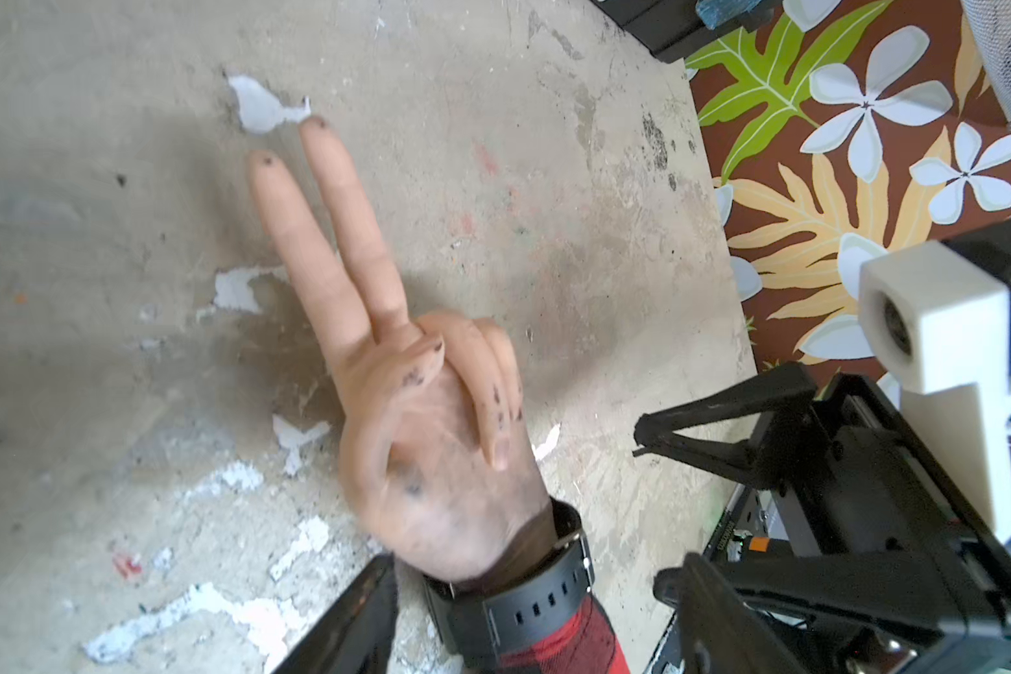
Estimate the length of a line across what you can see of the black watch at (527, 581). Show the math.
Physical size ≈ 6.6 cm
Opposite edges: (440, 635), (588, 544)
Apparent size = √((588 − 440)² + (635 − 544)²) = 174 px
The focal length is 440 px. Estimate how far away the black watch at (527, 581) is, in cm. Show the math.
Depth = focal length × physical size / apparent size = 440 × 6.6 / 174 = 16.7 cm
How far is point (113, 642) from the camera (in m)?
0.128
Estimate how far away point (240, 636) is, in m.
0.151
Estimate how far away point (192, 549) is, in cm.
14.4
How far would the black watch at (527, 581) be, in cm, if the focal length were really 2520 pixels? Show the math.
Depth = focal length × physical size / apparent size = 2520 × 6.6 / 174 = 95.6 cm
